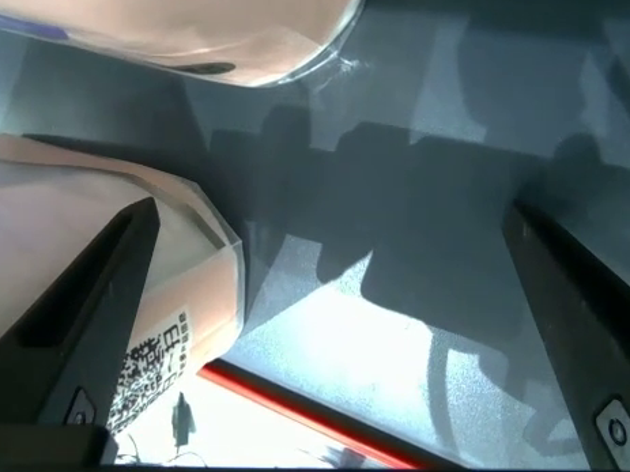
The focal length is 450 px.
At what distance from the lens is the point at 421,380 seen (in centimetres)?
16.1

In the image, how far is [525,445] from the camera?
15.2 cm

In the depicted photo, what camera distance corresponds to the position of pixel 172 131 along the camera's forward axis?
17.2 centimetres

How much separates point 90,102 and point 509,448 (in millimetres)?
207

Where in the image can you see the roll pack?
(10, 188)

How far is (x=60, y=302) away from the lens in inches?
3.37

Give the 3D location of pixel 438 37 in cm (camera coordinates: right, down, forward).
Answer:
(3.3, -5.4, 12.4)

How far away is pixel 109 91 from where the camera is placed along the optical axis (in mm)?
178

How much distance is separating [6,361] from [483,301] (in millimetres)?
125

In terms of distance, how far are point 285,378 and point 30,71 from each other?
6.92 inches

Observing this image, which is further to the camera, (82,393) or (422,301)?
(422,301)

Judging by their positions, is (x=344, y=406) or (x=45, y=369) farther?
(x=344, y=406)

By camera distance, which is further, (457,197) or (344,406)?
(344,406)

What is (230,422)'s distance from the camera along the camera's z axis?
19.0cm

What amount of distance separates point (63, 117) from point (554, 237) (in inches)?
7.70

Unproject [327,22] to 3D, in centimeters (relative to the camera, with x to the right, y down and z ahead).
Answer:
(0.3, -6.0, 12.6)

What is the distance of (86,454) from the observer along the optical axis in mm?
59

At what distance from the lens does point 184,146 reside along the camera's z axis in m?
0.171
